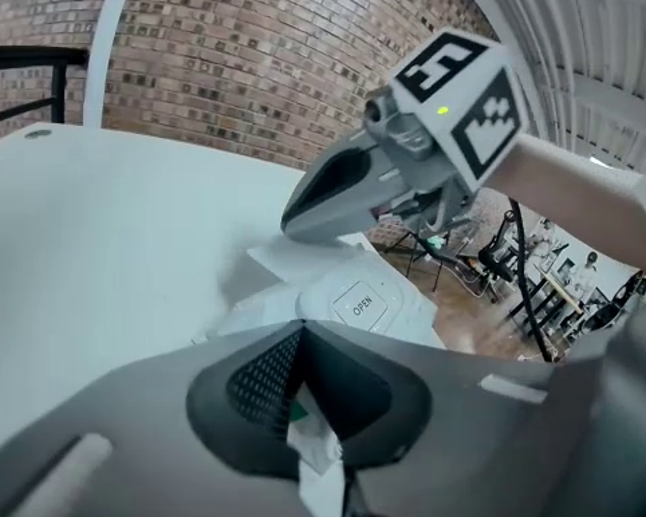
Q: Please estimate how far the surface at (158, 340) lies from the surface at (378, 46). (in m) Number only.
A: 1.484
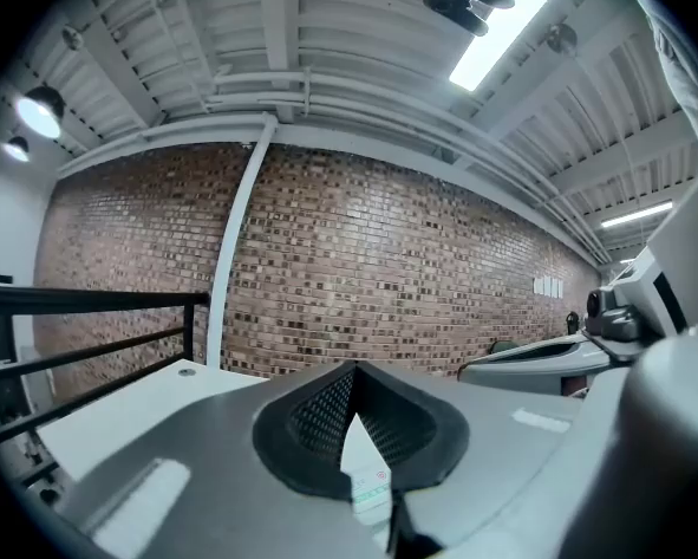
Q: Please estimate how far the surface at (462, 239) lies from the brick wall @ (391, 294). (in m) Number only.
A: 0.937
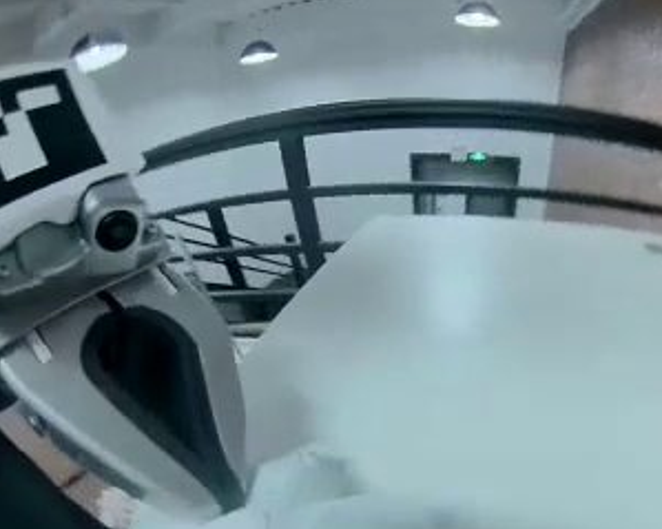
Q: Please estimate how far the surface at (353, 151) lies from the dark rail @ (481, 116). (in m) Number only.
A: 5.013
